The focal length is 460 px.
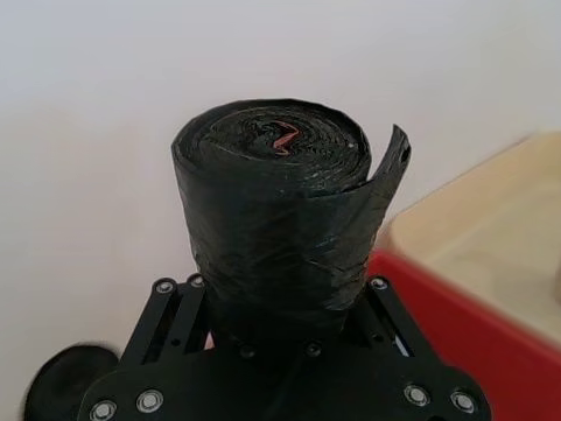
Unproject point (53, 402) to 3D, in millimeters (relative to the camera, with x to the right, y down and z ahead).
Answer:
(-100, 85, 198)

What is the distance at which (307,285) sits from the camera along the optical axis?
118 mm

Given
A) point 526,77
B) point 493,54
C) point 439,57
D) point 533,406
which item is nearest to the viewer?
point 533,406

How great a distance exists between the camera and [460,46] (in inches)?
16.66

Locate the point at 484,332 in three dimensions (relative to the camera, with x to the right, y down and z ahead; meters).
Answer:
(0.154, 0.093, 0.356)

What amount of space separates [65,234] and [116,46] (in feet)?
0.348

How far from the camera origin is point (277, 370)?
0.113 meters

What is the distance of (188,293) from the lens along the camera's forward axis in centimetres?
15.2

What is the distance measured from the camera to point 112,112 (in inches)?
9.45

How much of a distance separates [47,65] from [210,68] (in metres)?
0.091

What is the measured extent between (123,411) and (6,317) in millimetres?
183

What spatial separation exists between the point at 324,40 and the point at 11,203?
0.223m

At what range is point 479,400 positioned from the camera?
0.356ft

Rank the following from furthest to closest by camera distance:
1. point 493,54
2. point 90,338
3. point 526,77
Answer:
point 526,77, point 493,54, point 90,338

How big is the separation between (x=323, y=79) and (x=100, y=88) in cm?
16.1

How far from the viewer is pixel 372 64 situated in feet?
1.168

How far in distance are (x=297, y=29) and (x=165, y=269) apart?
181 mm

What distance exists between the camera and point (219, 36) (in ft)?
0.869

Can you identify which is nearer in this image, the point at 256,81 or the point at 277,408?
the point at 277,408

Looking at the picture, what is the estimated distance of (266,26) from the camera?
0.928ft

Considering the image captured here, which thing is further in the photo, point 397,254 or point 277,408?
point 397,254

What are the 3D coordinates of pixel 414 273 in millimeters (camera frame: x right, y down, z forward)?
(115, 54, 402)

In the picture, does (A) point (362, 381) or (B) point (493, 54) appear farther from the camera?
(B) point (493, 54)
